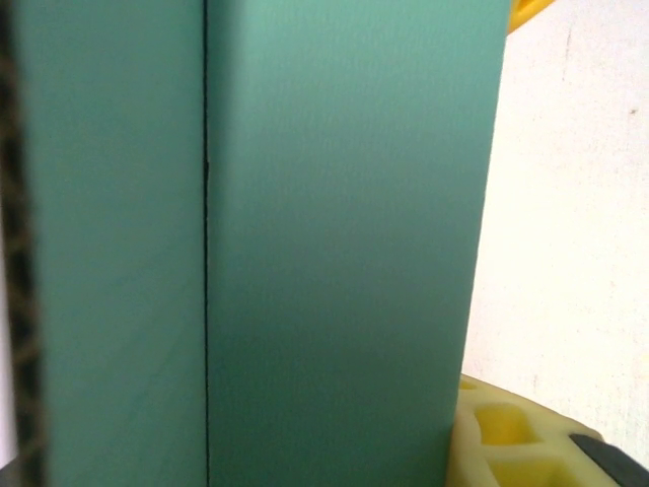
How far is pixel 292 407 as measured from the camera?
6.4 cm

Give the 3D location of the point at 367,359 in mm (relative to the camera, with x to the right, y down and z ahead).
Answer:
(7, 19, 64)

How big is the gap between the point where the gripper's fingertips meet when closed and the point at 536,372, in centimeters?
13.5

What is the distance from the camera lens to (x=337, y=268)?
0.203 feet

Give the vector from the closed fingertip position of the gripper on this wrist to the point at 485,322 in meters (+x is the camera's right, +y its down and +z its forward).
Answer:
(0.081, 0.005, 0.108)

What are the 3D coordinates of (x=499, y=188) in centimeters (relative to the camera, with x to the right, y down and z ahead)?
(9.5, -2.9, 21.0)

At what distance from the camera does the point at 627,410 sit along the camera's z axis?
160 millimetres

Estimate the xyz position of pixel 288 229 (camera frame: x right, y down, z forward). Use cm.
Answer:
(-0.5, -0.2, 6.1)

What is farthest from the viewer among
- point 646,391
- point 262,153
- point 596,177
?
point 596,177

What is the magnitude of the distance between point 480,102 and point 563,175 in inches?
6.45

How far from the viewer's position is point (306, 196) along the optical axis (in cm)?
6.0

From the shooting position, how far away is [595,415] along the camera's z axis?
0.17m

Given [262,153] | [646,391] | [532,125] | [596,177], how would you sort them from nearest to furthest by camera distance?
1. [262,153]
2. [646,391]
3. [596,177]
4. [532,125]

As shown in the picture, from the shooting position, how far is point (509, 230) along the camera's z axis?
0.20 meters

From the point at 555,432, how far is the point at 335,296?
42 mm

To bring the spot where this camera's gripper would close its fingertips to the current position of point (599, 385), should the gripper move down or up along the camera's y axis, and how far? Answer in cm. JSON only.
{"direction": "down", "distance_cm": 2.6}

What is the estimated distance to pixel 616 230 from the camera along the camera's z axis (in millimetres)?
175

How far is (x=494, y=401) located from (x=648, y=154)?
165mm

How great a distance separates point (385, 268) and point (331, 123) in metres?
0.02

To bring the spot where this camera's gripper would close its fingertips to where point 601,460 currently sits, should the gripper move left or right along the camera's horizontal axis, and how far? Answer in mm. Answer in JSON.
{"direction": "right", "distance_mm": 38}

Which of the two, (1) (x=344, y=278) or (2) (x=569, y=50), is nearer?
(1) (x=344, y=278)

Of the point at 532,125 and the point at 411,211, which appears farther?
the point at 532,125

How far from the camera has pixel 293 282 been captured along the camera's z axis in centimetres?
6.2

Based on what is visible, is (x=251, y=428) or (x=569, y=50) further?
(x=569, y=50)

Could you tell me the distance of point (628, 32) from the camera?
0.620 ft

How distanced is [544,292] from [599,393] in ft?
0.15

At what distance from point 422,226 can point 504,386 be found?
0.16 metres
